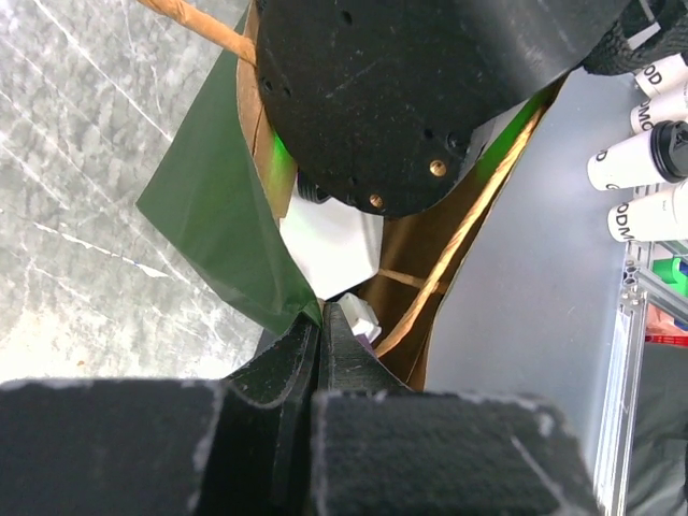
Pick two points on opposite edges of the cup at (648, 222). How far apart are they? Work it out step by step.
Physical size ~ 7.2 cm
Edge pixels: (647, 196), (650, 241)
Size in pixels = sqrt((650 - 647)**2 + (241 - 196)**2) = 45 px
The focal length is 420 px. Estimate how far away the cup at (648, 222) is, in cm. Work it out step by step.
Distance = focal length * physical size / size in pixels = 420 * 7.2 / 45 = 67.2 cm
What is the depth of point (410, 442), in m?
0.031
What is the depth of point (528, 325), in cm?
58.2
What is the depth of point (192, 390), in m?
0.034
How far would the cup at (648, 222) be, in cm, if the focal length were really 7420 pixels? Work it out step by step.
Distance = focal length * physical size / size in pixels = 7420 * 7.2 / 45 = 1187.2 cm
